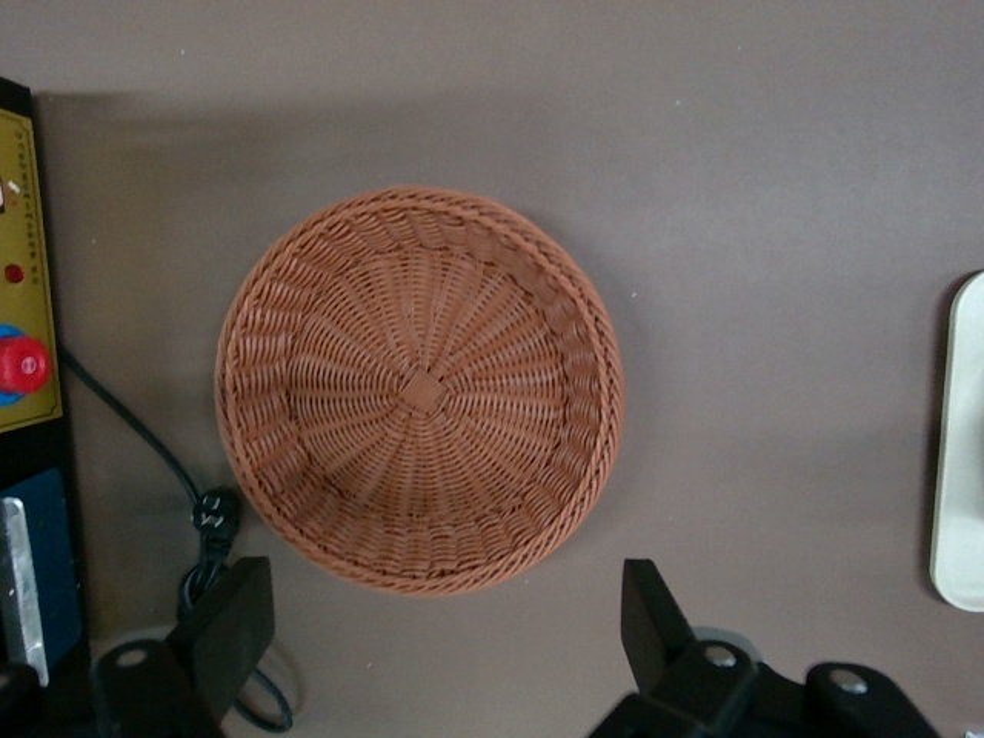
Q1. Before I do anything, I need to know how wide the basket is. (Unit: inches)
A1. 11.4 in wide.

